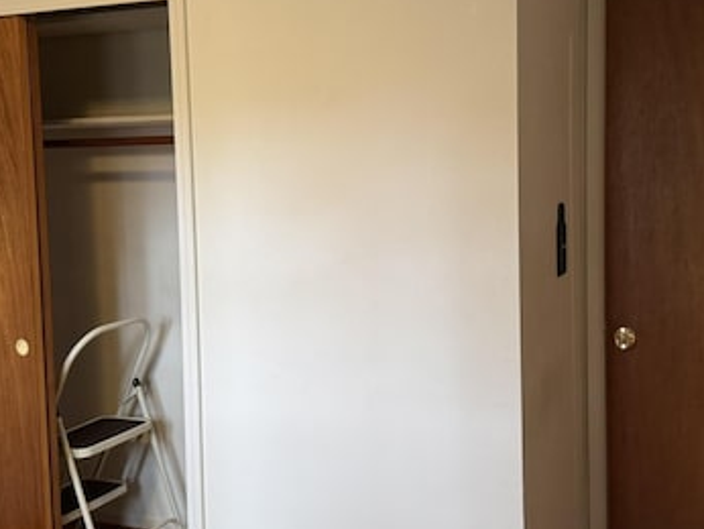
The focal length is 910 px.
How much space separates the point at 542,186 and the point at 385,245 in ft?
1.47

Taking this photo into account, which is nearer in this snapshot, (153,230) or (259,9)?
(259,9)

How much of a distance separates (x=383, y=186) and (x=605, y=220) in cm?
85

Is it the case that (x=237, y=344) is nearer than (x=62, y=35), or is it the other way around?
(x=237, y=344)

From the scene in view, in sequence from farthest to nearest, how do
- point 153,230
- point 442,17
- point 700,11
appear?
point 153,230
point 700,11
point 442,17

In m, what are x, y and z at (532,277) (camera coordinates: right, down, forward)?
(0.46, 0.03, 2.32)

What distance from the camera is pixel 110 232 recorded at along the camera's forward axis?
3.72 meters

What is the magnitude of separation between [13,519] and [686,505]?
2155 mm

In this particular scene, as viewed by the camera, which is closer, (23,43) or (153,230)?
(23,43)

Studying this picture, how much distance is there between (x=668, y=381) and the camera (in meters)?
2.80

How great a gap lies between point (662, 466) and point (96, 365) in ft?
7.38

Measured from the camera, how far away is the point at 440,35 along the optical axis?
2.22 m

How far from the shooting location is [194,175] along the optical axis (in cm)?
259

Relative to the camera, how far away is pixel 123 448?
3768 mm

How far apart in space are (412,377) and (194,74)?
1.02 metres

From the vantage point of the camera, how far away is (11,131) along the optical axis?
289 centimetres

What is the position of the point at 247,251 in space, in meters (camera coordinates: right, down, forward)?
(-0.29, -0.04, 2.54)

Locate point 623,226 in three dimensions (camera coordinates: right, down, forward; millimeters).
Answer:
(845, -117, 2790)

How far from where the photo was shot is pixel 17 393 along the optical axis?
9.82ft

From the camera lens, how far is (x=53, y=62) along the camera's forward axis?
3794 millimetres

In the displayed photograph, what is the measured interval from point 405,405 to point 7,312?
1.38 m

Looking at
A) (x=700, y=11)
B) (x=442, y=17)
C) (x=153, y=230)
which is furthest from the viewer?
(x=153, y=230)

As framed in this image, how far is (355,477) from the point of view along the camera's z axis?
8.14 ft
